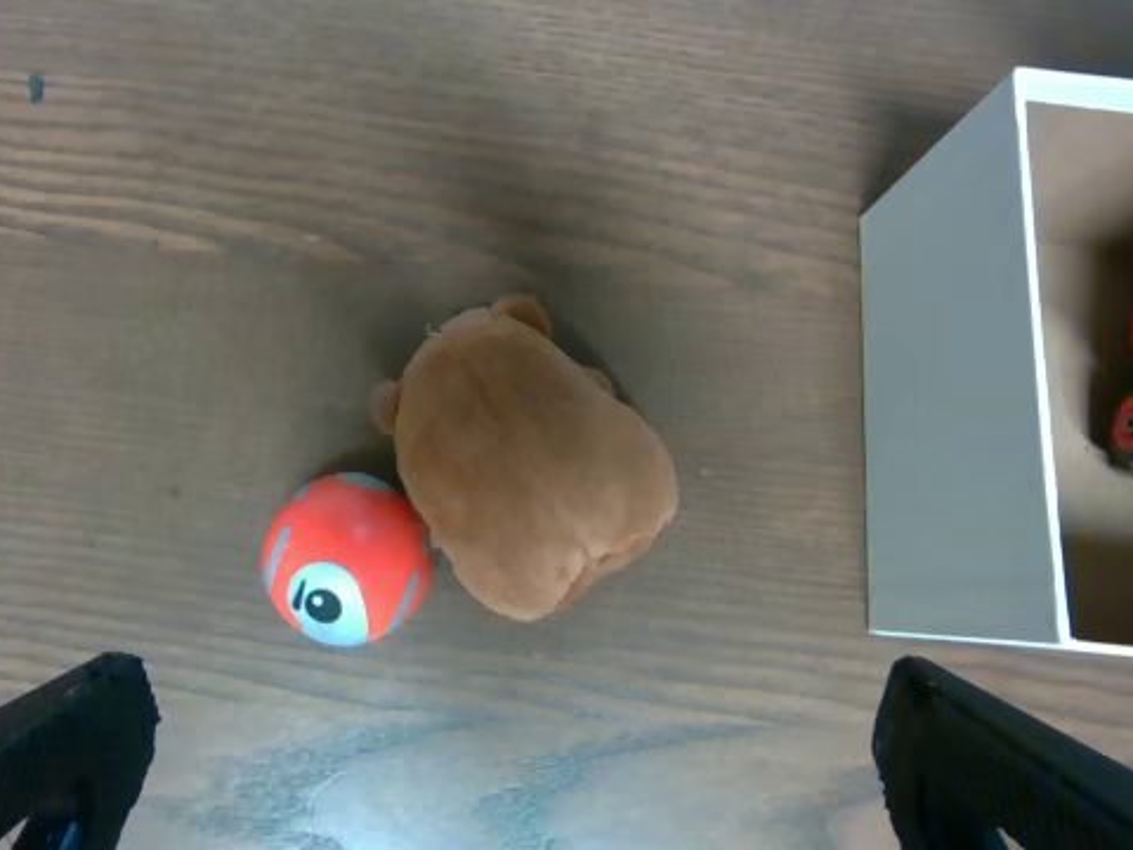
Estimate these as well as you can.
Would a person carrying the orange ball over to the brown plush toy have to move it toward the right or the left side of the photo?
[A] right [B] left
[A] right

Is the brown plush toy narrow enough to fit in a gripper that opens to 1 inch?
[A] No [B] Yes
[A] No

